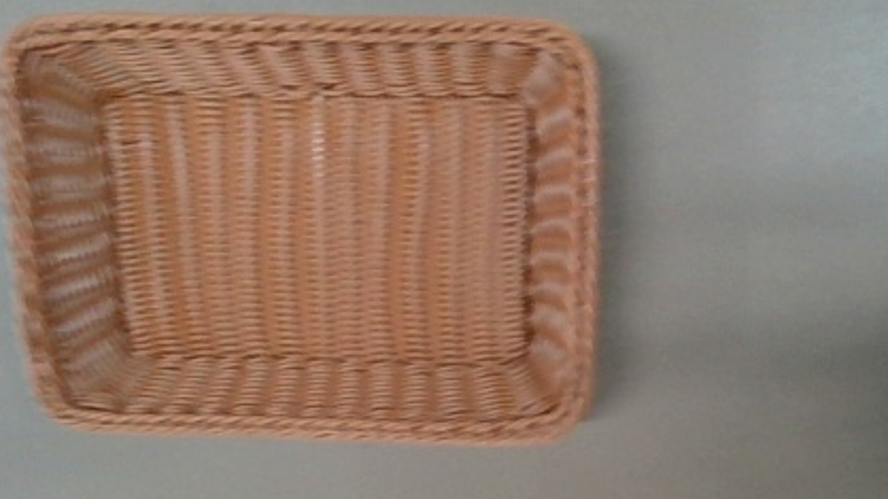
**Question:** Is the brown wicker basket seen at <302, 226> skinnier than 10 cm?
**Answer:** No

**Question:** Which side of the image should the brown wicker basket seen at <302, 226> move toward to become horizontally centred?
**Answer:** Right

